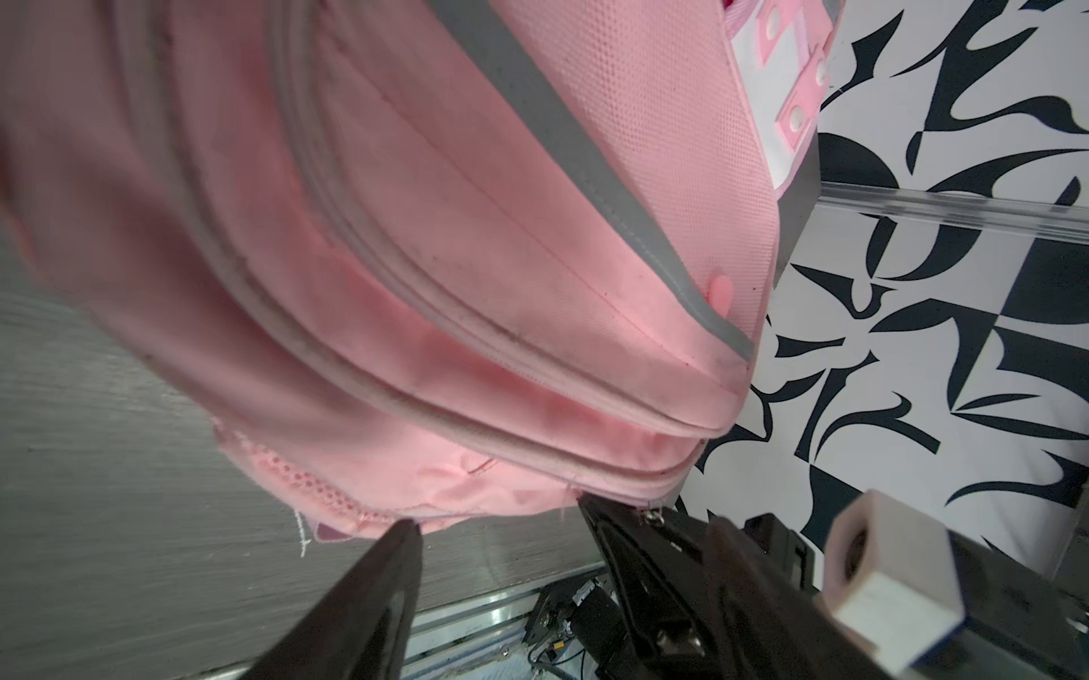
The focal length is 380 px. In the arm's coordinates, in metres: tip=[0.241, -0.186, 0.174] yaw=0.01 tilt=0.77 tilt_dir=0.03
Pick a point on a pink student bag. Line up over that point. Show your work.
Pink student bag: pixel (414, 178)
Spot straight below the gripper: (455, 447)
Gap right in the image ≈ 0.000 m
Gap up in the image ≈ 0.078 m
Image right, in the arm's axes = (cos(yaw), sin(yaw)) = (cos(0.01), sin(0.01)) = (1.000, 0.010)
Image up, in the arm's axes = (-sin(yaw), cos(yaw)) = (-0.010, 1.000)
Move = gap right × image right + gap up × image up = 0.000 × (1.000, 0.010) + 0.078 × (-0.010, 1.000) = (-0.001, 0.078) m
Target = tip + move = (0.241, -0.186) + (-0.001, 0.078) = (0.240, -0.108) m
Distance to move = √((-0.001)² + 0.078²) = 0.078 m
Lined up before moving (within 0.02 m)? 0.078 ≥ 0.02, so no
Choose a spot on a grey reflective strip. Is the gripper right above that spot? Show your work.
Grey reflective strip: pixel (474, 24)
Spot straight below the gripper: (455, 447)
Gap right in the image ≈ 0.015 m
Gap up in the image ≈ 0.106 m
Image right, in the arm's axes = (cos(yaw), sin(yaw)) = (cos(0.01), sin(0.01)) = (1.000, 0.010)
Image up, in the arm's axes = (-sin(yaw), cos(yaw)) = (-0.010, 1.000)
Move = gap right × image right + gap up × image up = 0.015 × (1.000, 0.010) + 0.106 × (-0.010, 1.000) = (0.014, 0.106) m
Target = tip + move = (0.241, -0.186) + (0.014, 0.106) = (0.255, -0.080) m
Distance to move = √(0.014² + 0.106²) = 0.107 m
Lined up (within 0.02 m)? 0.107 ≥ 0.02, so no
